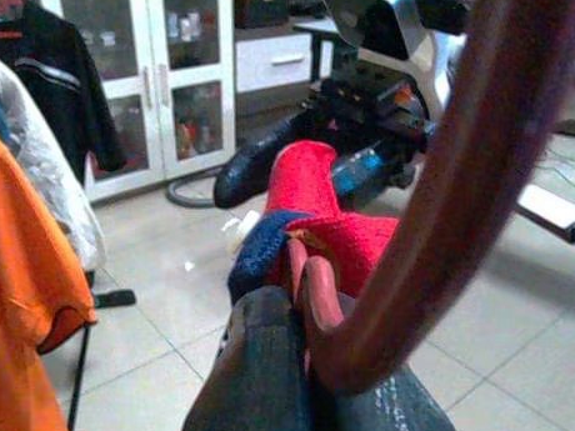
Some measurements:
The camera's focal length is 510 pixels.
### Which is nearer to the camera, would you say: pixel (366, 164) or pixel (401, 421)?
Pixel (401, 421)

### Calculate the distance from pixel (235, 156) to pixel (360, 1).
Around 9.0 cm

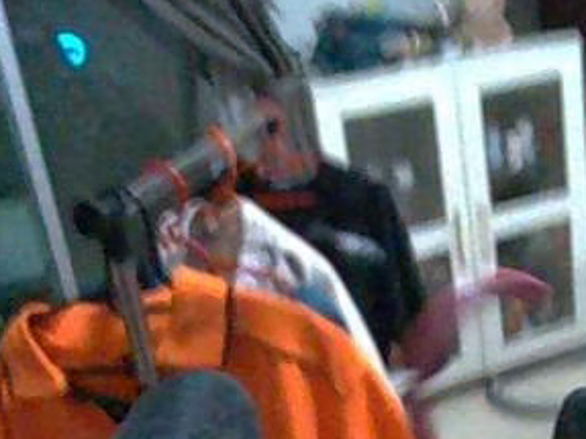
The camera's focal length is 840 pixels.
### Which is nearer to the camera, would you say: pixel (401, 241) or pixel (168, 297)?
Pixel (168, 297)

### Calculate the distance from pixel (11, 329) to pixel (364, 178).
Around 62.9 cm

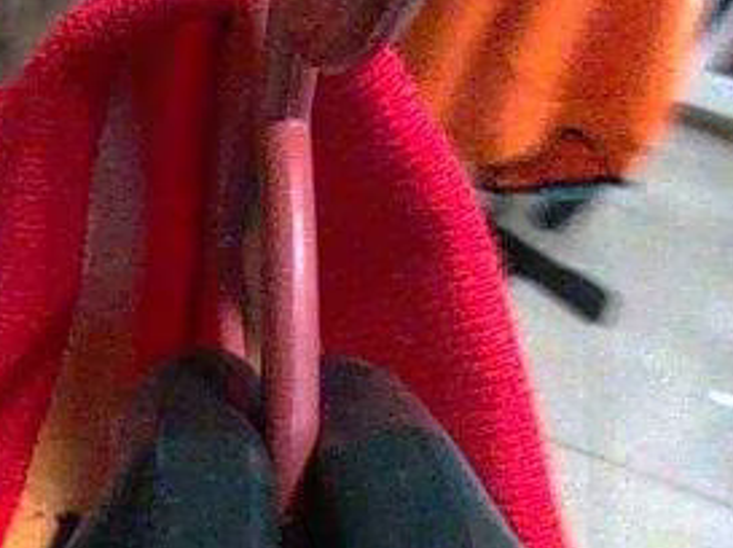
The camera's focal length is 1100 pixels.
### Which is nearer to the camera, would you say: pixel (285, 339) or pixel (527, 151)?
Pixel (285, 339)

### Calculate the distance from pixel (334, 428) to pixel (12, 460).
Around 10.0 cm

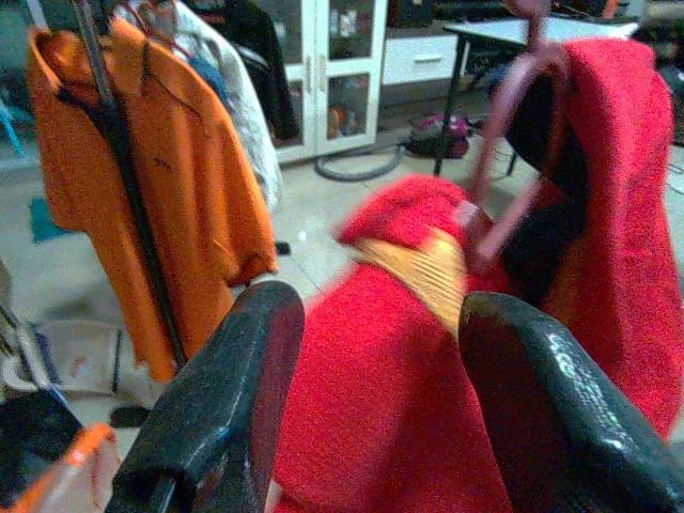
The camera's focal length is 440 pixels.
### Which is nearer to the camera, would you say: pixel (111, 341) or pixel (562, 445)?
Pixel (562, 445)

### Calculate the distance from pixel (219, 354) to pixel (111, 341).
Around 118.6 cm

